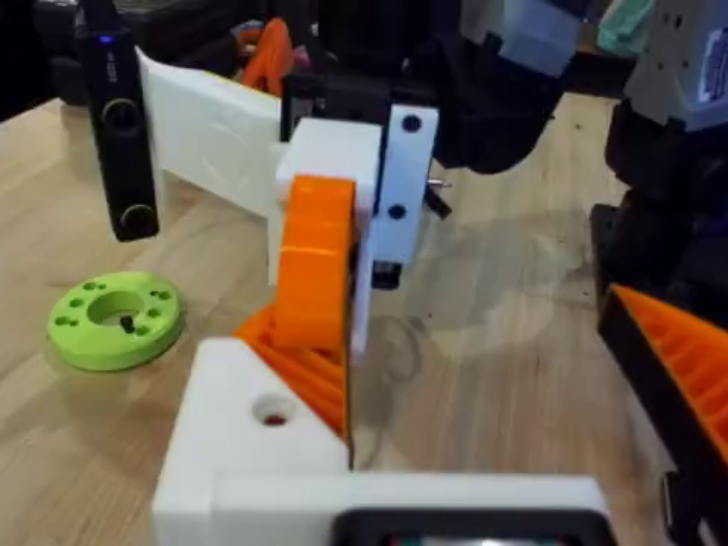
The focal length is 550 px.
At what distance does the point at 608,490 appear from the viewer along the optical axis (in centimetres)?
32.2

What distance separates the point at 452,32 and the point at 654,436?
27.7cm

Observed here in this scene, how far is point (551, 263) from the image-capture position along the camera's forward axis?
506 millimetres

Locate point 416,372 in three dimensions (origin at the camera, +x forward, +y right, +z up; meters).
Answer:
(0.386, 0.036, -0.069)

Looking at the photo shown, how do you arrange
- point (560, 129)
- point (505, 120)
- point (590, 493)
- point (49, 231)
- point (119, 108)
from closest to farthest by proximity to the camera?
point (590, 493) < point (119, 108) < point (505, 120) < point (49, 231) < point (560, 129)

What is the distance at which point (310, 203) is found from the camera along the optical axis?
0.169m

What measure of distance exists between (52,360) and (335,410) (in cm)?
30.7

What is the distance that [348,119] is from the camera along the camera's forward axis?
8.74 inches

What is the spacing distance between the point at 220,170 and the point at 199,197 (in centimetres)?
29.7

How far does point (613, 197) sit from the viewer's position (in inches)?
24.36

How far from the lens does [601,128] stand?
78.7 centimetres

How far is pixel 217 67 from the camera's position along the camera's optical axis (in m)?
0.799

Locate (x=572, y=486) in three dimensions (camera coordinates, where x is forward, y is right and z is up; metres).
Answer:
(0.113, 0.042, -0.043)

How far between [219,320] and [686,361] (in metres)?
0.316

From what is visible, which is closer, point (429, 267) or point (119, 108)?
point (119, 108)

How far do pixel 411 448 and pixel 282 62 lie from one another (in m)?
0.513

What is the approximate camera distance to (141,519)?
0.937 feet

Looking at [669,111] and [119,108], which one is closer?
[119,108]

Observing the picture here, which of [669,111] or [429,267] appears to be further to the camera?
[429,267]

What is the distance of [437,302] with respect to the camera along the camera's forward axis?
0.449 meters

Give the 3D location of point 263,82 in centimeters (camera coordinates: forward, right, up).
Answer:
(64.2, -11.8, 22.2)

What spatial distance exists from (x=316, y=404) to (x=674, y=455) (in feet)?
0.348

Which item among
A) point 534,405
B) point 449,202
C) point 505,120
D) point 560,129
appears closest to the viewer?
point 505,120
